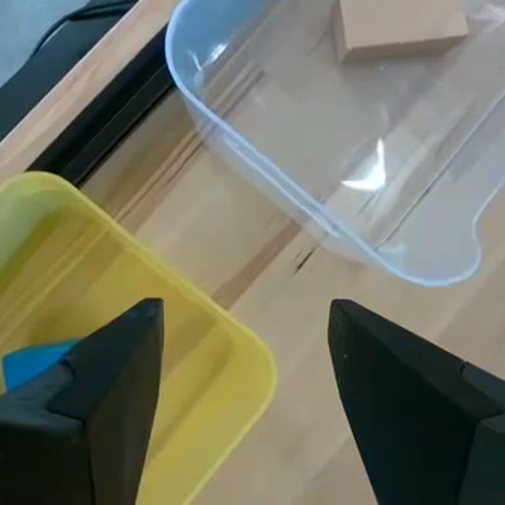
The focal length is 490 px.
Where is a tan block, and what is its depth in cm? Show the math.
Position in the image: (399, 20)
Edges: (333, 29), (463, 12)
Size in pixels = √((463 − 333)² + (29 − 12)²) = 131 px
Physical size ≈ 6.2 cm
Distance = focal length × physical size ÷ size in pixels = 490 × 6.2 ÷ 131 = 23.2 cm
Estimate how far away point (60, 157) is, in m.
0.22
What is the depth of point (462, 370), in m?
0.07
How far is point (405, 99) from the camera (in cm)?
24.9
